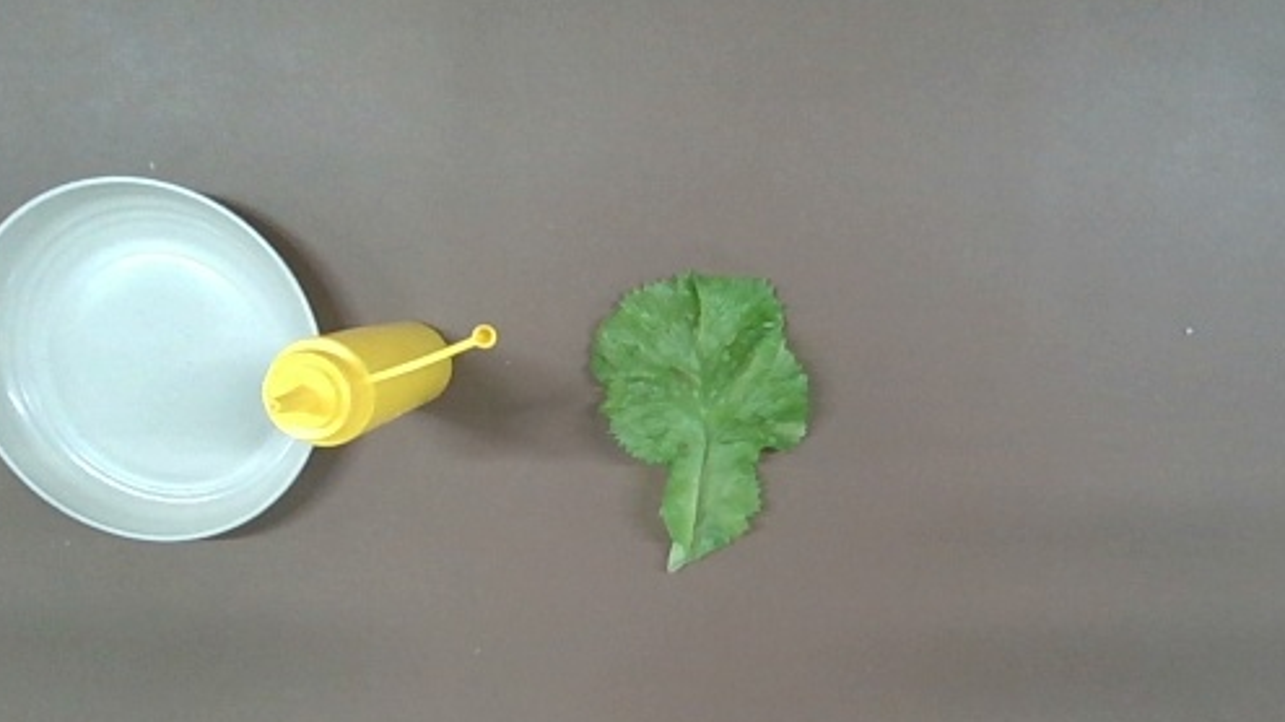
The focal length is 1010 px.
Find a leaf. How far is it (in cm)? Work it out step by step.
Location: (699, 375)
Endpoints: (659, 285), (757, 511)
Size in pixels = √((757 − 659)² + (511 − 285)²) = 246 px
Physical size ≈ 13.9 cm
Distance from the camera = focal length × physical size ÷ size in pixels = 1010 × 13.9 ÷ 246 = 57.1 cm
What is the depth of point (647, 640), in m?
0.61
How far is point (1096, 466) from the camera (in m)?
0.58
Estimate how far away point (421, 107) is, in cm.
53.9
